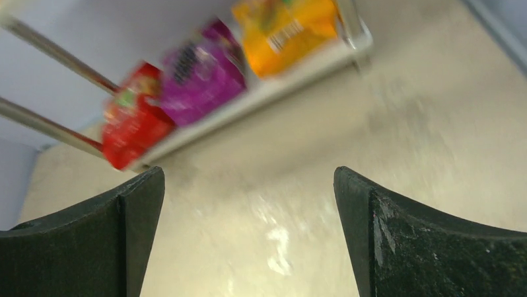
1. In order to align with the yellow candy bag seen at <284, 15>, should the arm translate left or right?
right
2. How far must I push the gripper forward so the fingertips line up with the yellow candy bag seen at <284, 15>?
28.5 centimetres
